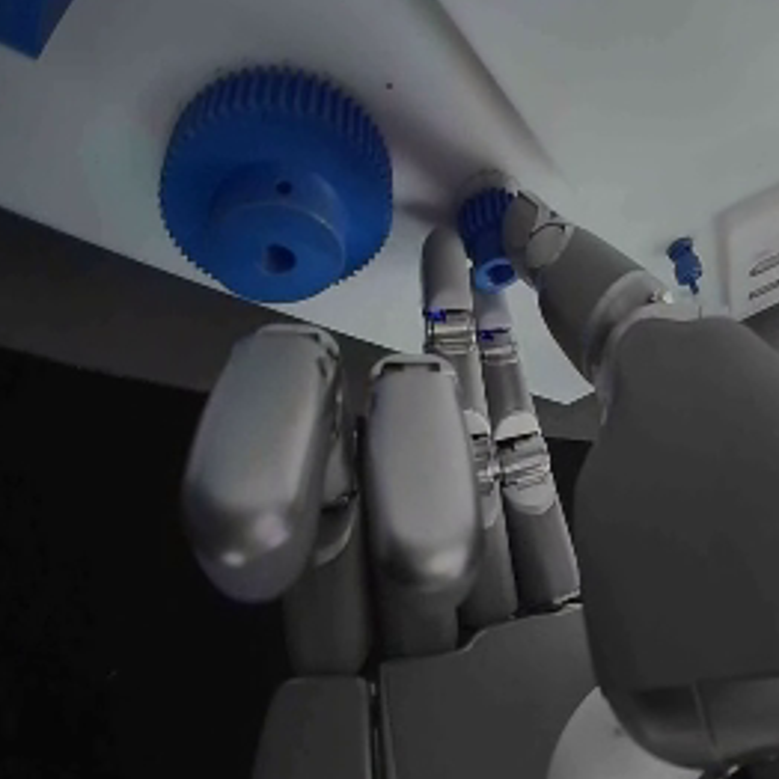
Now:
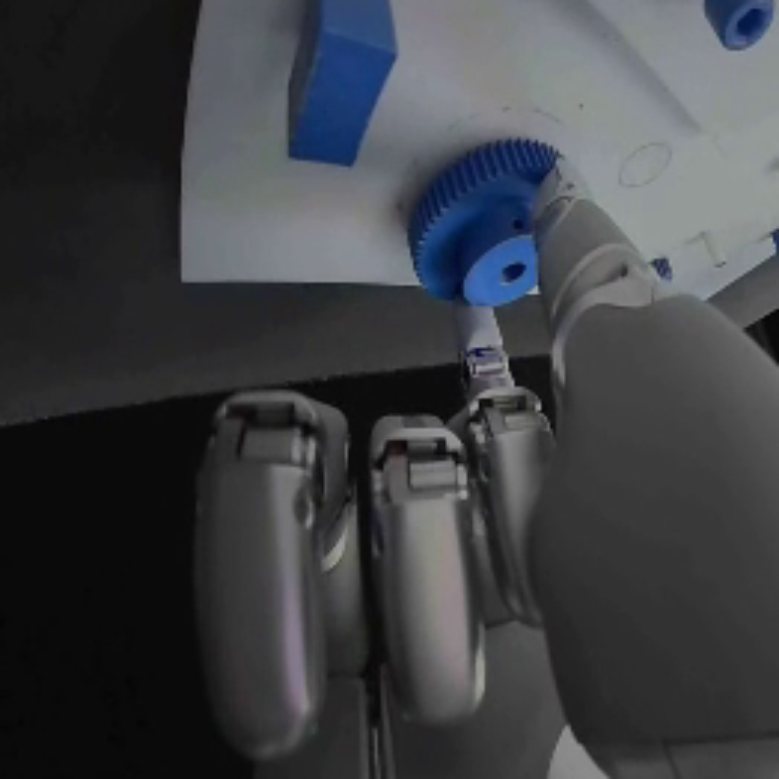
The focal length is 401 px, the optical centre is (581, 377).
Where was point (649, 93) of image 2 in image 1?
[483, 95]
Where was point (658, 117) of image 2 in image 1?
[497, 135]
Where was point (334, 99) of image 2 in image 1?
moved
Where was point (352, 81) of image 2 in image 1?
moved
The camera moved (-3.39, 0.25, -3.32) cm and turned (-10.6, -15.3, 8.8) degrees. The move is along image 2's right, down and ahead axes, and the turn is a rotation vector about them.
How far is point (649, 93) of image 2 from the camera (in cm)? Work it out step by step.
Same point in image 1: (483, 95)
Lens distortion: too large to triangulate
Depth by eye ≈ 11.8 cm
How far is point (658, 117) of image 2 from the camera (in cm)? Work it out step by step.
Same point in image 1: (497, 135)
Lens distortion: too large to triangulate
Depth by eye ≈ 13.1 cm
